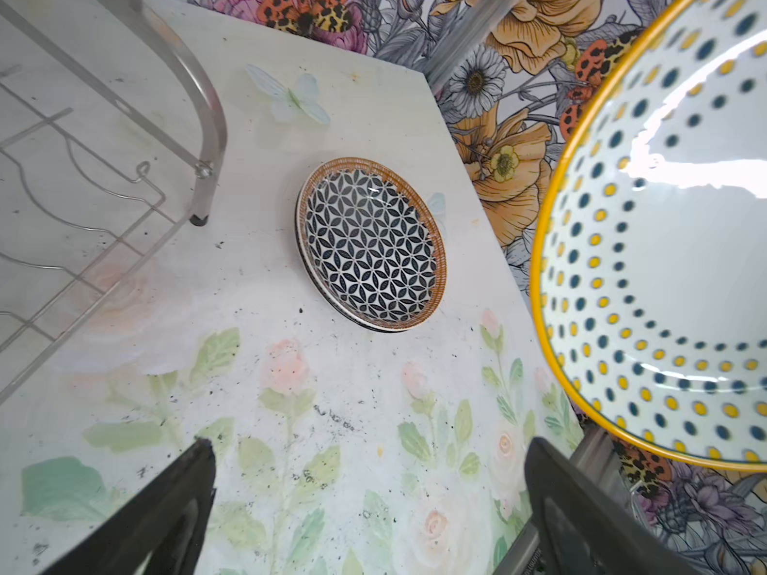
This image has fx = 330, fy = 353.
How far in front of the tool tip does the geometric-patterned plate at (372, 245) sit along the approach axis, ignoring sideways offset?
=> 31.7 centimetres
